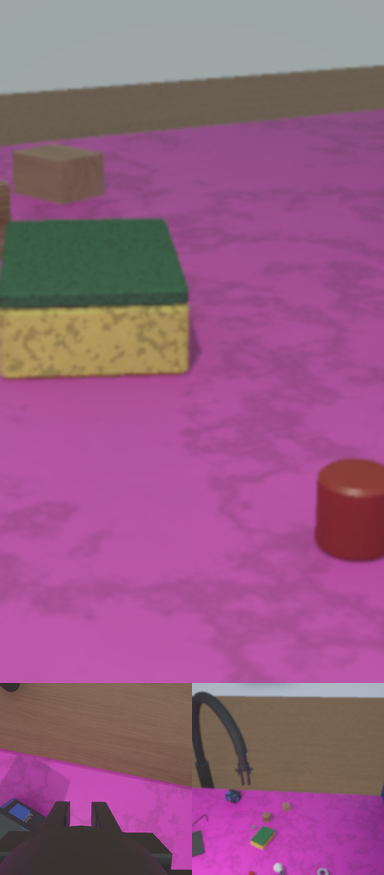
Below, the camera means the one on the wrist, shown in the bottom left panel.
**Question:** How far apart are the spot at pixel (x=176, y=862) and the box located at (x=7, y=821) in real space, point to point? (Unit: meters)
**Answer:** 0.239 meters

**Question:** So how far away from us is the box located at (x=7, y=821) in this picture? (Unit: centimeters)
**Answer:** 16.9 centimeters

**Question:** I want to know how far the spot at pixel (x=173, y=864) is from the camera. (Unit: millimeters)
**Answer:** 255 millimeters

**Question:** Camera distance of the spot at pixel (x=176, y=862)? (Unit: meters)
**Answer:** 0.254 meters

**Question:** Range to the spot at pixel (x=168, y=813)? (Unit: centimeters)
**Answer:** 24.0 centimeters

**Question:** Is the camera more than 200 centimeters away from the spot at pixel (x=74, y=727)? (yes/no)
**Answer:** no

